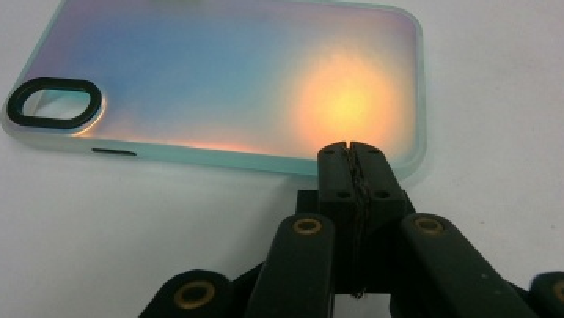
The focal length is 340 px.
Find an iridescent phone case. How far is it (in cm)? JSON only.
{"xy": [233, 79], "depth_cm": 12.3}
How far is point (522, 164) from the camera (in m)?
0.115
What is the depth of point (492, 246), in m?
0.103
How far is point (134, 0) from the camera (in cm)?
13.9
